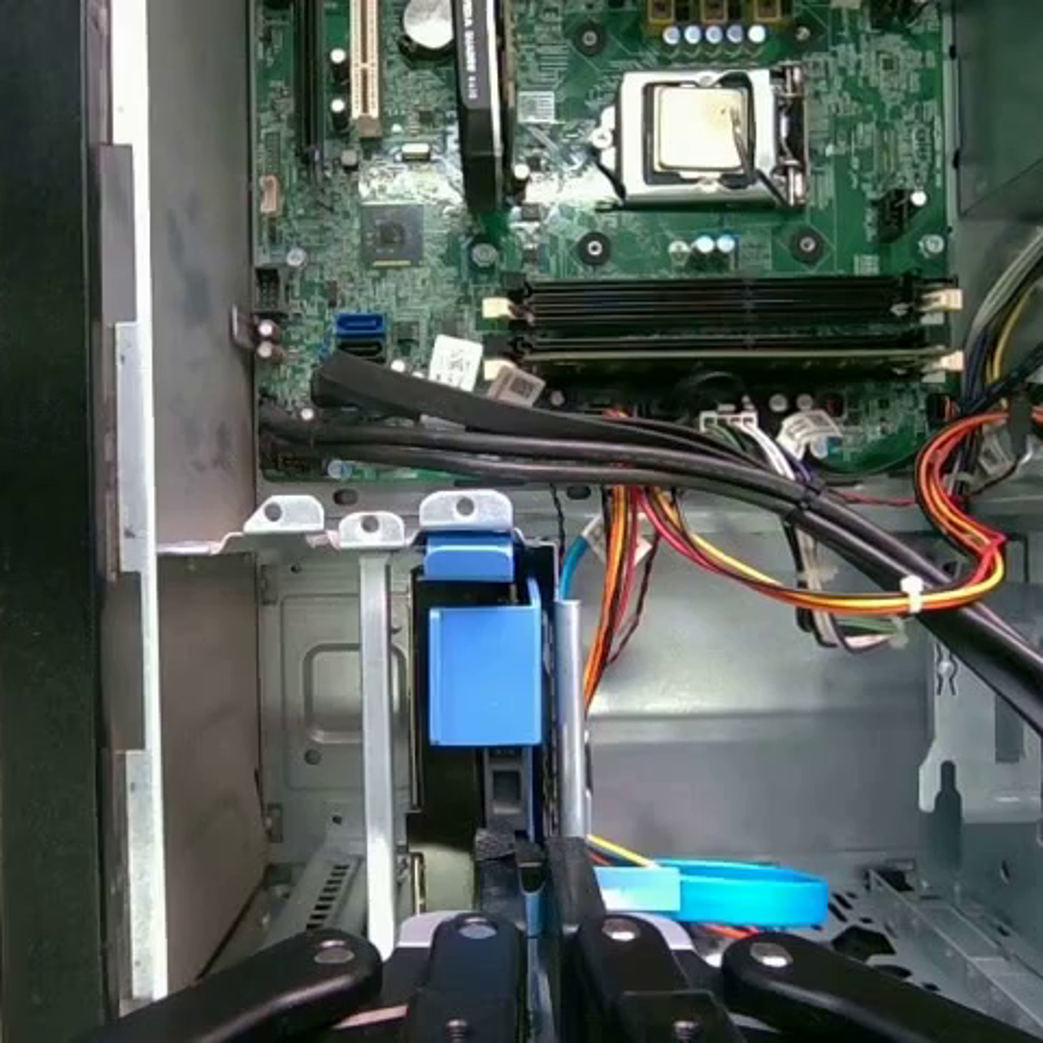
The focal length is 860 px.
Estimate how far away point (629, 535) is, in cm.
24.5
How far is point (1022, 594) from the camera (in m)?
0.265
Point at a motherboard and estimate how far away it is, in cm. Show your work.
Pixel: (661, 207)
Opposite edges: (255, 233), (946, 233)
Size in pixels = 946 - 255 = 691 px
Real size: about 24.3 cm
Distance from the camera = focal length * real size / size in pixels = 860 * 24.3 / 691 = 30.2 cm
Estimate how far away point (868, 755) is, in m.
0.316
